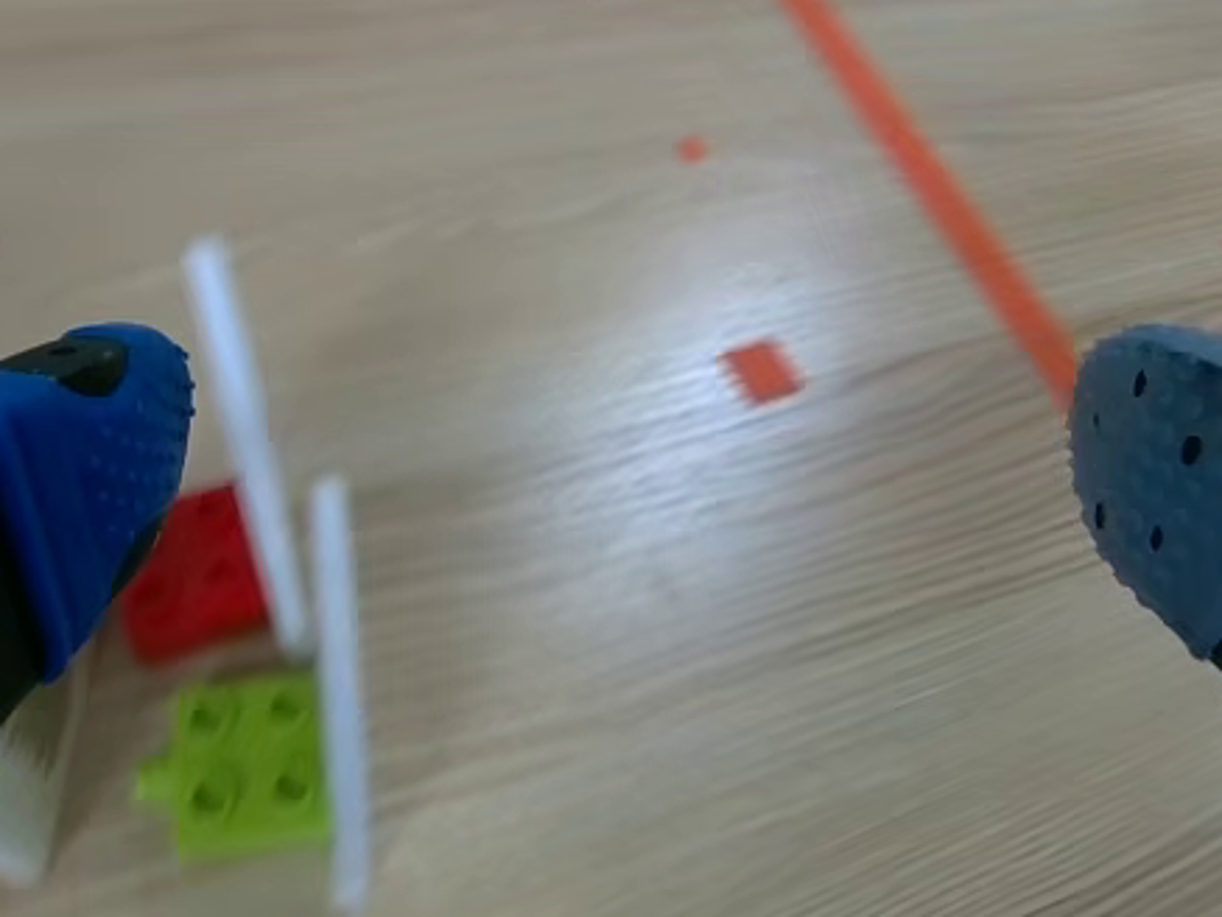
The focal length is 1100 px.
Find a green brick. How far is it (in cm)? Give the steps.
Location: (244, 767)
Opposite edges: (139, 778), (325, 754)
Apparent span = √((325 − 139)² + (778 − 754)²) = 188 px
Actual span ≈ 3.8 cm
Distance = focal length × actual span / apparent span = 1100 × 3.8 / 188 = 22.2 cm
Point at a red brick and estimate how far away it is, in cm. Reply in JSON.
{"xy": [194, 577], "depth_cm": 24.7}
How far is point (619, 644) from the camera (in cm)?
26.9
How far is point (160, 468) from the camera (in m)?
0.11
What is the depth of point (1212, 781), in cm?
27.5
